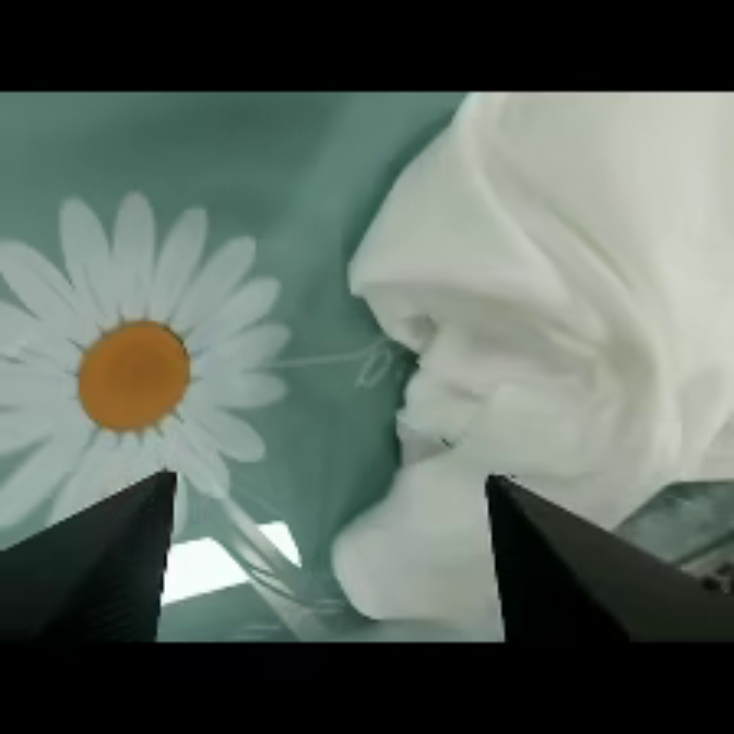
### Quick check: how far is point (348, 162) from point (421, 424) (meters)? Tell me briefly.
0.111 metres

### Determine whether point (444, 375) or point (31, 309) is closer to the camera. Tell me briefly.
That would be point (31, 309).

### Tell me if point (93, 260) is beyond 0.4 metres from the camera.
No.

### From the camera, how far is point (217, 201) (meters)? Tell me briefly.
0.267 metres or so.

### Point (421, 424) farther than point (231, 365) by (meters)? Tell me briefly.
About 0.051 metres further away.

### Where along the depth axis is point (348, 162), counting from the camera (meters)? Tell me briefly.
Around 0.298 metres.

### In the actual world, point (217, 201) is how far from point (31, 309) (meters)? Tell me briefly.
About 0.072 metres, straight-line.

